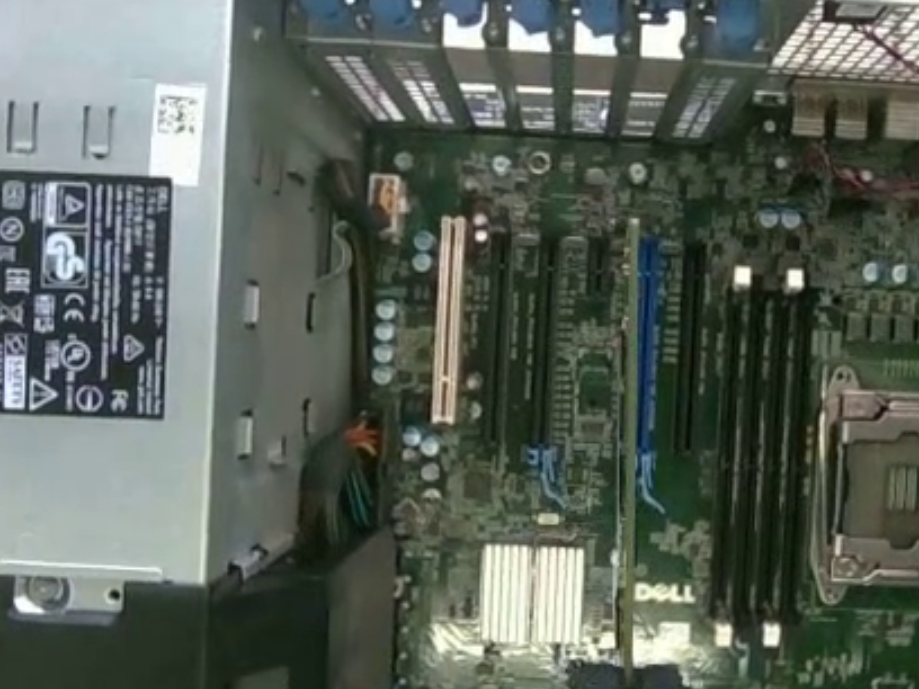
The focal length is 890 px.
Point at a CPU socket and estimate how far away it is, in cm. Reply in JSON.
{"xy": [902, 478], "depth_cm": 38.2}
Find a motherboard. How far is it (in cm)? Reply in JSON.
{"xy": [742, 341], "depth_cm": 38.1}
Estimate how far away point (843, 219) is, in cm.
38.3
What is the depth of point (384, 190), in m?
0.35
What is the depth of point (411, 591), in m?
0.38
